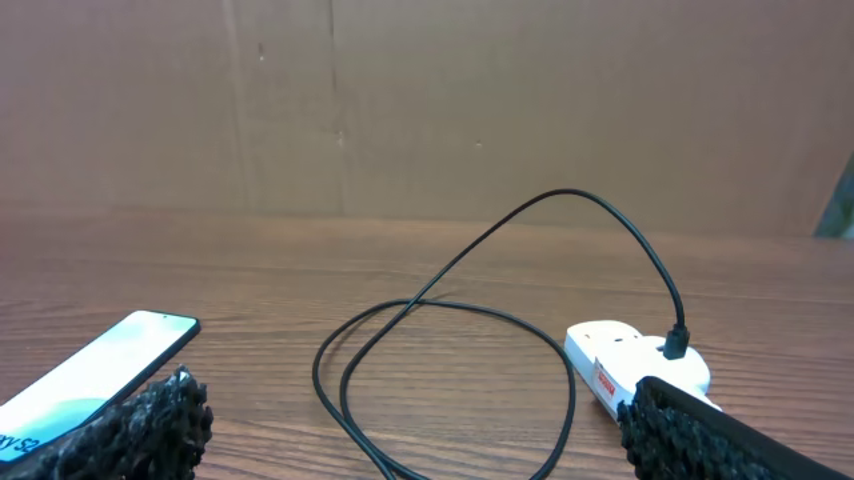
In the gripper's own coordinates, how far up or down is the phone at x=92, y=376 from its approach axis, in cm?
down 16.9 cm
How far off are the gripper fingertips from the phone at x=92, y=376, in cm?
about 36.5 cm
